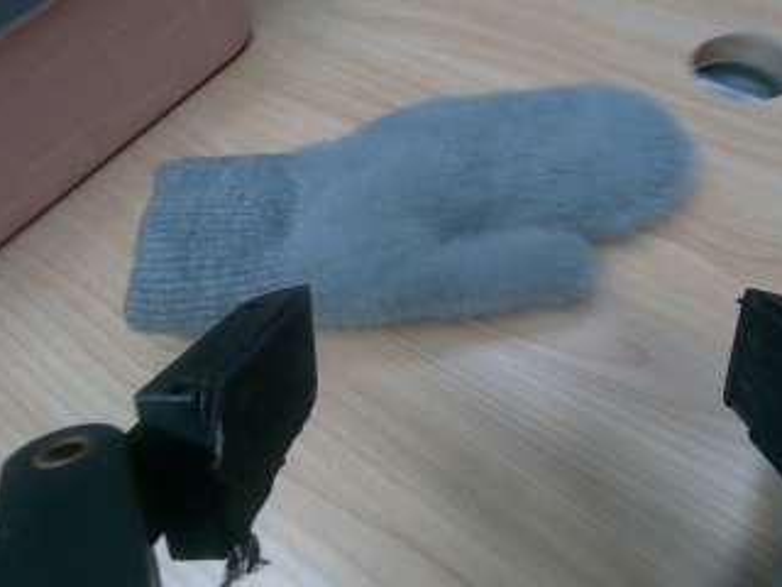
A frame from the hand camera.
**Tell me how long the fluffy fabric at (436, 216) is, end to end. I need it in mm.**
around 214 mm

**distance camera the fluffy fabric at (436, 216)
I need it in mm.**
around 199 mm

